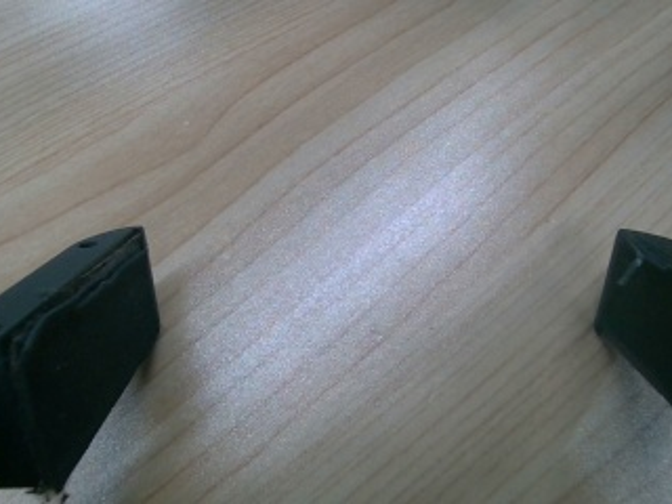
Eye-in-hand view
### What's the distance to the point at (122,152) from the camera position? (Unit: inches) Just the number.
4.5

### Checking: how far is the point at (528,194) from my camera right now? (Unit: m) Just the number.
0.109

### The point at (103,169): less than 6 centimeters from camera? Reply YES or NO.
NO

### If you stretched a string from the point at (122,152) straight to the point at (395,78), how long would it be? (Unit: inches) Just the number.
2.9

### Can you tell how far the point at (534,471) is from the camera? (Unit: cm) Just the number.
8.6

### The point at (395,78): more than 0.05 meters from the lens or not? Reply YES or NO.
YES

